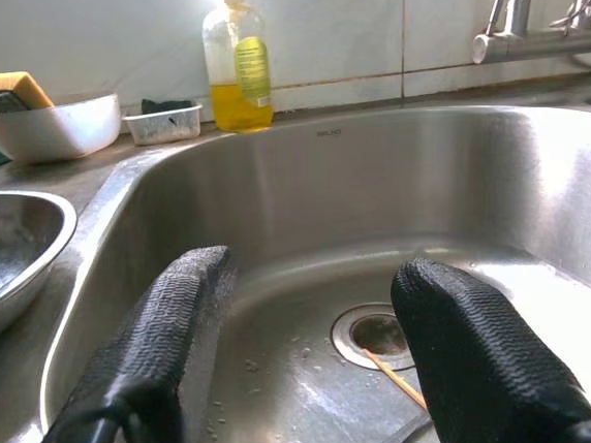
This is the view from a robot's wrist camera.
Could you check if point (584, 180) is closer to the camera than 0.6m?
Yes.
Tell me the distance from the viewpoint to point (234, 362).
0.401m.
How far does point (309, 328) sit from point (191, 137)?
0.236m.
